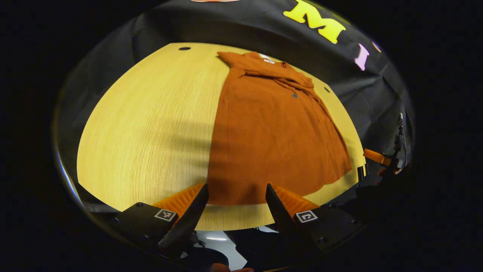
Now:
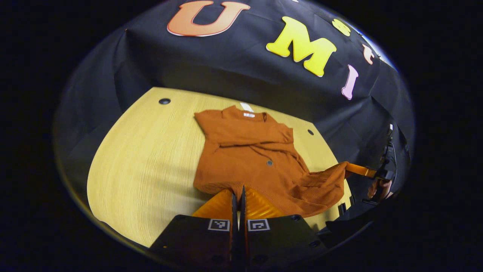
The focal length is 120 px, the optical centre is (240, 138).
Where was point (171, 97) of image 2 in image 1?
[190, 46]
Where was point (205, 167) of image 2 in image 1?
[232, 86]
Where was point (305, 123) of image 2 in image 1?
[320, 82]
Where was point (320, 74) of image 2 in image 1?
[334, 42]
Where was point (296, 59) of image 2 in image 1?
[311, 26]
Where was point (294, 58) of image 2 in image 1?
[309, 25]
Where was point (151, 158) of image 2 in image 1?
[173, 80]
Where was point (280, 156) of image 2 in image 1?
[303, 95]
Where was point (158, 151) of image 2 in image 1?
[181, 75]
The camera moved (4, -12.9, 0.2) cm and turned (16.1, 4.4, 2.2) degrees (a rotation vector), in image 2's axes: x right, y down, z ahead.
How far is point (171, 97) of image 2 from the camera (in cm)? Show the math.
Match in image 1: (190, 46)
Lens distortion: too large to triangulate
Depth by eye: about 43.7 cm
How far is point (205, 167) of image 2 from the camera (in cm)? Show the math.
Match in image 1: (232, 86)
Lens distortion: too large to triangulate
Depth by eye: about 25.8 cm
